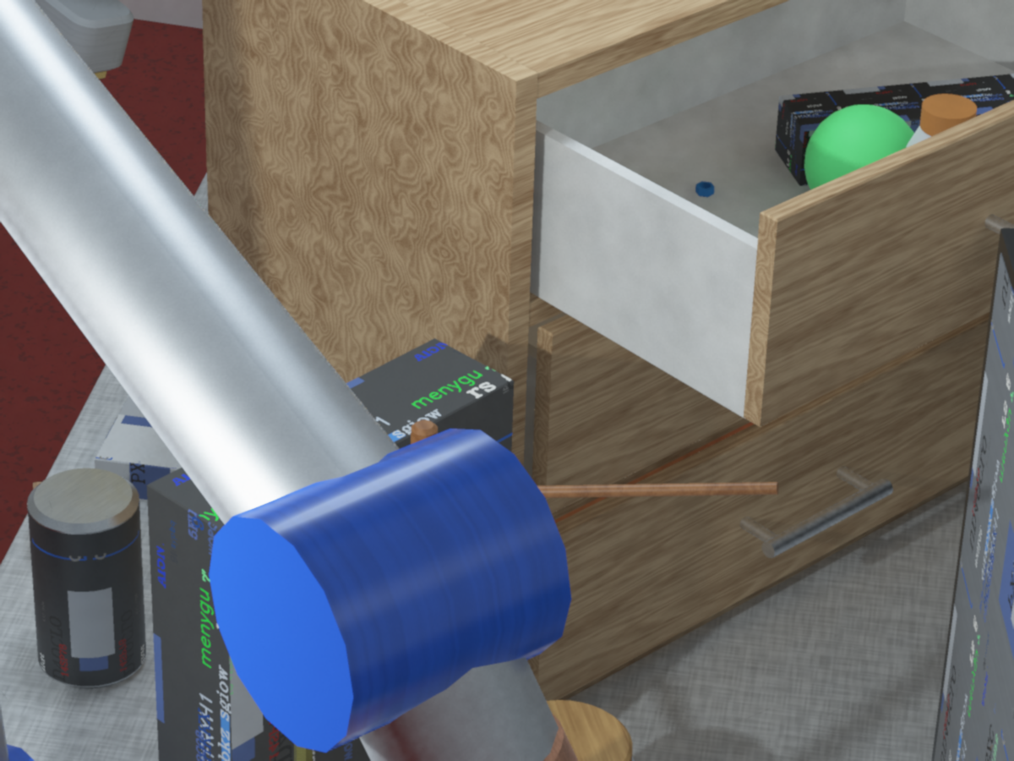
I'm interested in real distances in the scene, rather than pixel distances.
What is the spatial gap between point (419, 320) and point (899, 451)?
39.5 centimetres

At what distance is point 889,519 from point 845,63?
0.309m

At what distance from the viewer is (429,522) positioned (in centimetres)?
96.0

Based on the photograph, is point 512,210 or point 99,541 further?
point 99,541

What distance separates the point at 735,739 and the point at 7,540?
5.932 feet

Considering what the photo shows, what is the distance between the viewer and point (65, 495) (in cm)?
181.3

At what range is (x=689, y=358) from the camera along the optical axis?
5.250ft

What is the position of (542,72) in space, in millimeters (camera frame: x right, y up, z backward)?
(19, 161, -1602)

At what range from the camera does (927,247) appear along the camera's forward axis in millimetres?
1609

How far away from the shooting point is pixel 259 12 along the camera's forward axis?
1747 mm

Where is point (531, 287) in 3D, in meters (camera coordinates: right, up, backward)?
(0.014, 0.051, -1.683)

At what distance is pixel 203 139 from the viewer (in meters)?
4.328

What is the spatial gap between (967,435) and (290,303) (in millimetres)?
483

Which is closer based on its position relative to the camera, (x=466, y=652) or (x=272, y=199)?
(x=466, y=652)

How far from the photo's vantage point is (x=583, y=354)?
1706mm

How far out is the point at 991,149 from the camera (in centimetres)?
161.1

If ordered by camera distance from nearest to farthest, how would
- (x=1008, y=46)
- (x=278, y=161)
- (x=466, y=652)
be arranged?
(x=466, y=652) → (x=278, y=161) → (x=1008, y=46)

